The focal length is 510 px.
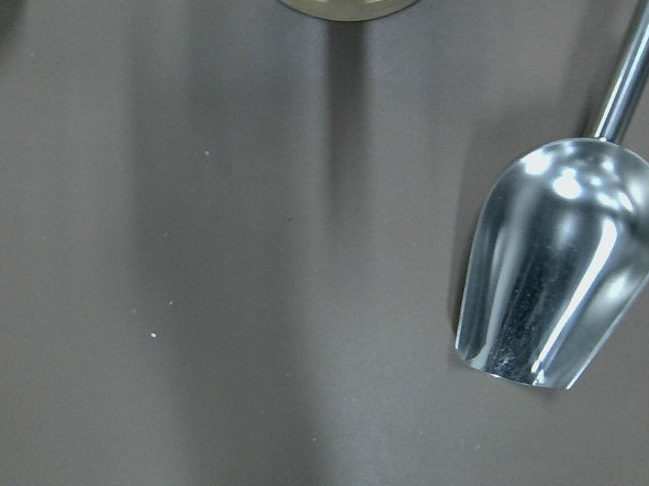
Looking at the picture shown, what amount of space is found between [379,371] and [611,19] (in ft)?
0.835

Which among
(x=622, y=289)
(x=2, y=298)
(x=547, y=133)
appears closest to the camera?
(x=622, y=289)

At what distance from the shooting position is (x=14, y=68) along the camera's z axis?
1.038 feet

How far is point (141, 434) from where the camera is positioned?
325 mm

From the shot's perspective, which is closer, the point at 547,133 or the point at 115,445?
the point at 547,133

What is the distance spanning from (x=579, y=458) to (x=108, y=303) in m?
0.310

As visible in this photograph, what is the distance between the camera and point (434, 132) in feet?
1.006

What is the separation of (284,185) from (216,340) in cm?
10.6

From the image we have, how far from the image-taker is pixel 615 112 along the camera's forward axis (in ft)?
0.857

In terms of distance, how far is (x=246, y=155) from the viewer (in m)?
0.313

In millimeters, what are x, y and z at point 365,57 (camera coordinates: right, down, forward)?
(25, -112, 306)

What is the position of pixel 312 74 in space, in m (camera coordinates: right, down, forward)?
(-0.007, -0.103, 0.308)

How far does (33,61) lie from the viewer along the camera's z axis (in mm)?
316

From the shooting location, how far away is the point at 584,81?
0.301 meters

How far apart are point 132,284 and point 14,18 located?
180 millimetres

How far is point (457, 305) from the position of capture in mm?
312

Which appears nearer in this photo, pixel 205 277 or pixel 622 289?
pixel 622 289

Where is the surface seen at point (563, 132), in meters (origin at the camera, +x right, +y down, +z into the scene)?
(0.144, -0.067, 0.303)

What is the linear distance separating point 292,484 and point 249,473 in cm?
2.8

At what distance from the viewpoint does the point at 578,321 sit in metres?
0.283

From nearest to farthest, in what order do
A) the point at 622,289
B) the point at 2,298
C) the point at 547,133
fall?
the point at 622,289 < the point at 547,133 < the point at 2,298

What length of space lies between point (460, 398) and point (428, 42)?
21.9 centimetres
